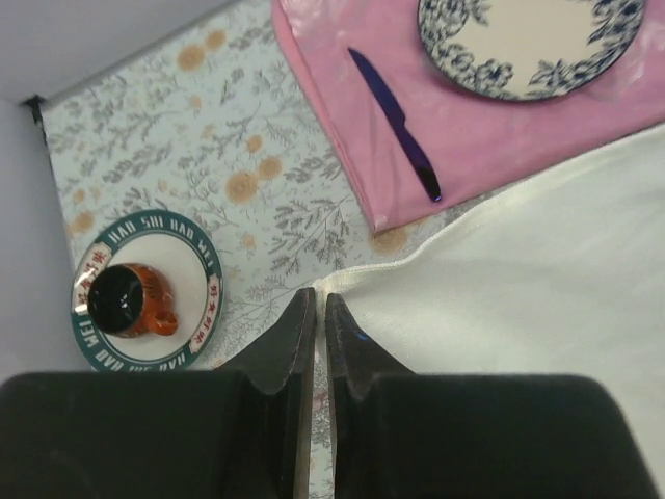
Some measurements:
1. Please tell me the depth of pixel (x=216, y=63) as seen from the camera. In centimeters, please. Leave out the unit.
52.1
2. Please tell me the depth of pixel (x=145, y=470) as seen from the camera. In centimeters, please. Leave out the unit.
2.9
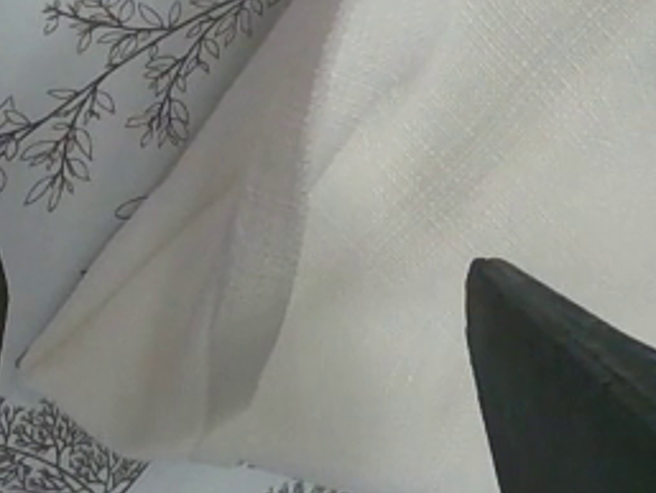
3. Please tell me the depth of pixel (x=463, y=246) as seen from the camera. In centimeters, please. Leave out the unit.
19.0
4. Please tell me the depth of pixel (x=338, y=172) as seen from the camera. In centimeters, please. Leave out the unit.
17.0
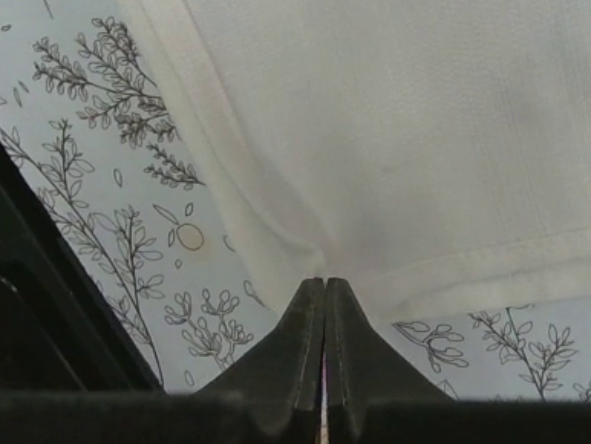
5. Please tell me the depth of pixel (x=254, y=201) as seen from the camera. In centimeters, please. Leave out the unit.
17.4
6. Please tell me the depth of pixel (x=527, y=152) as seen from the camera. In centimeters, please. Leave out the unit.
14.2
